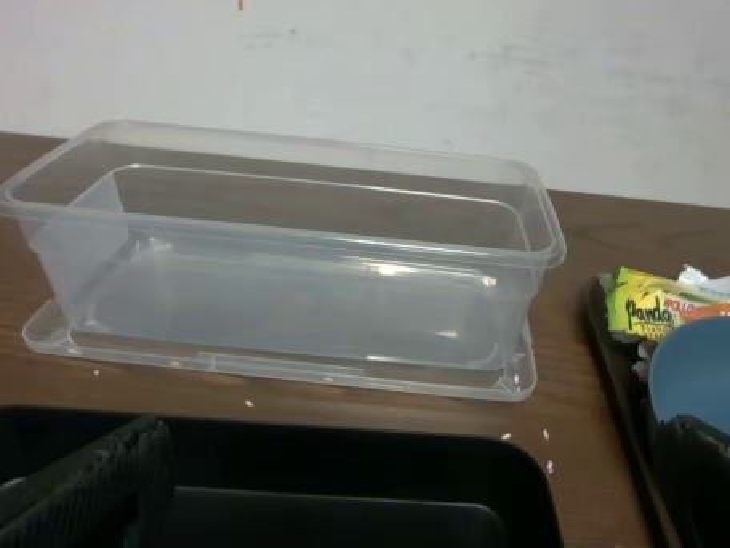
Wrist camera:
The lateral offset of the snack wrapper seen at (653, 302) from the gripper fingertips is 0.163 m right.
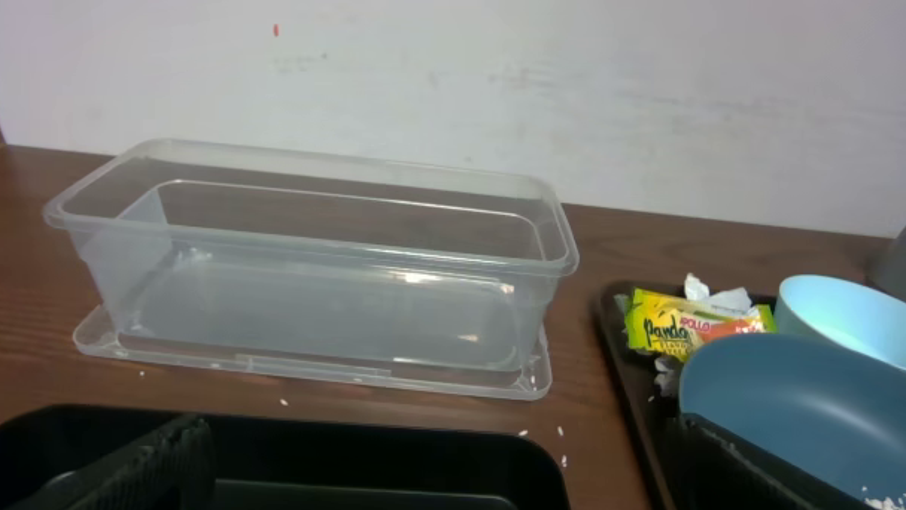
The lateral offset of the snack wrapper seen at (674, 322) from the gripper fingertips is 0.172 m right.
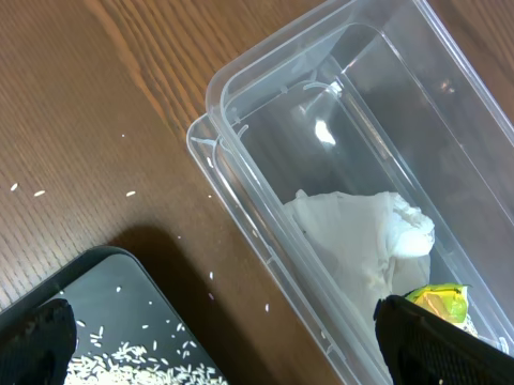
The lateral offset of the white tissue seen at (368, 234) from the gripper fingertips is 0.107 m right.
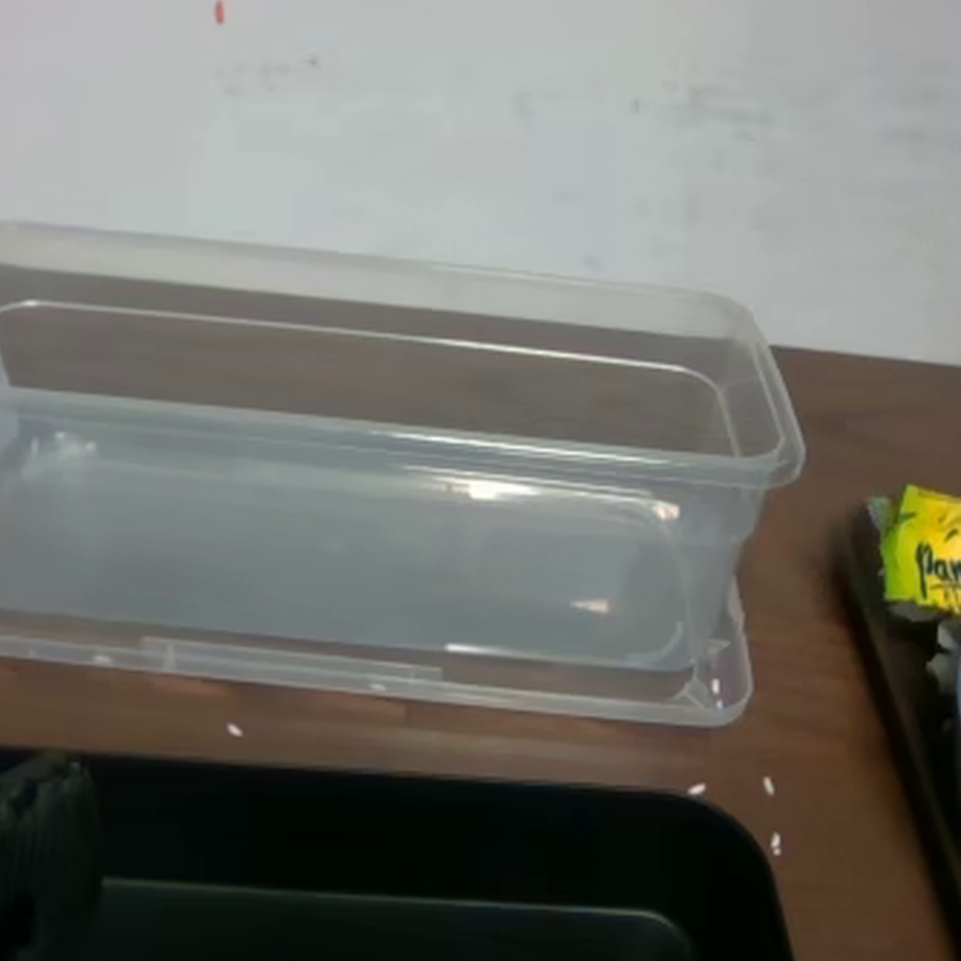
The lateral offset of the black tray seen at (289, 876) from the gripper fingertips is 0.065 m left.
